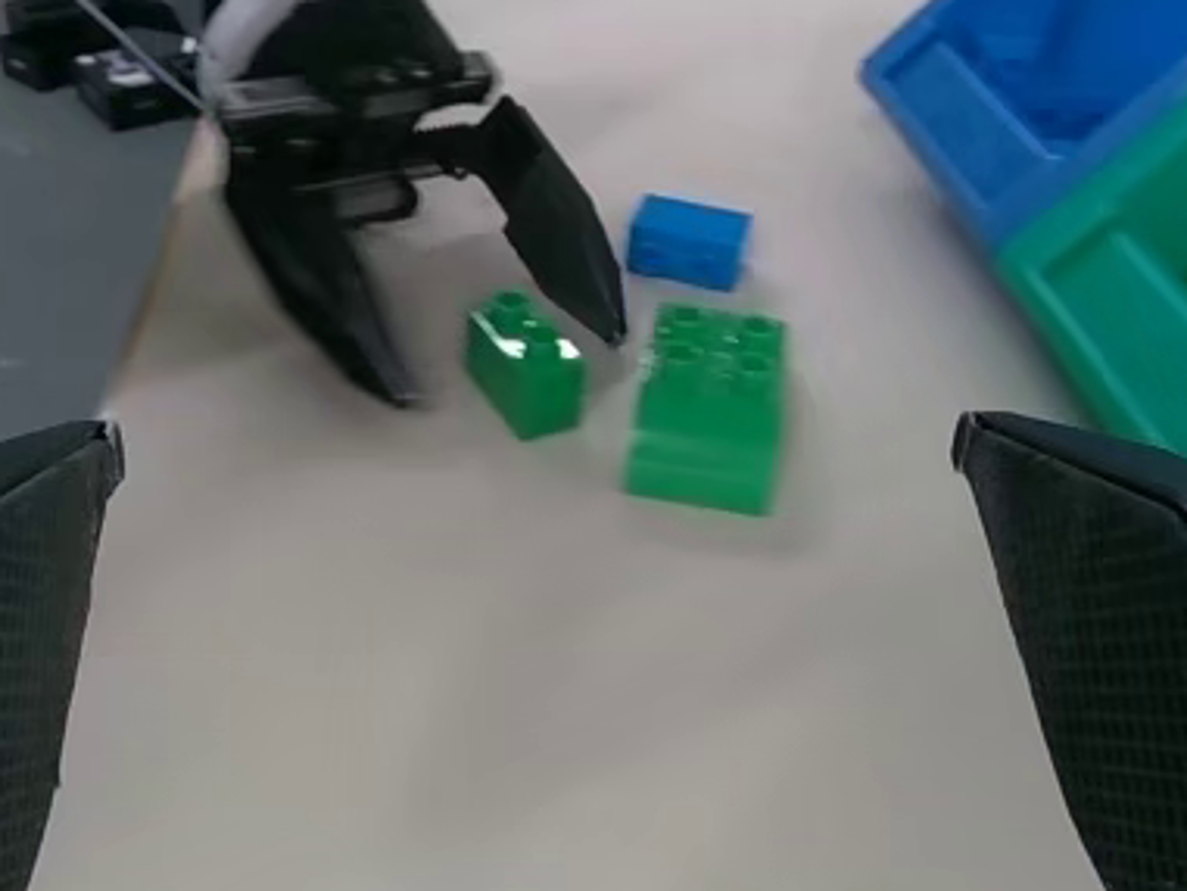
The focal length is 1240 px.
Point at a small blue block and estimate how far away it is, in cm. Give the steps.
Location: (680, 241)
Edges: (629, 231), (742, 254)
Apparent size = √((742 - 629)² + (254 - 231)²) = 115 px
True size ≈ 3.0 cm
Distance = focal length · true size / apparent size = 1240 · 3.0 / 115 = 32.3 cm
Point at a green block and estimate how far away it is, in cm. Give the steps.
Location: (528, 372)
Edges: (481, 305), (574, 426)
Apparent size = √((574 - 481)² + (426 - 305)²) = 153 px
True size ≈ 3.5 cm
Distance = focal length · true size / apparent size = 1240 · 3.5 / 153 = 28.4 cm
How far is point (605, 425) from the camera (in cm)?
28.2
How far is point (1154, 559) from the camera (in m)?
0.075
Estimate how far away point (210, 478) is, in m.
0.260
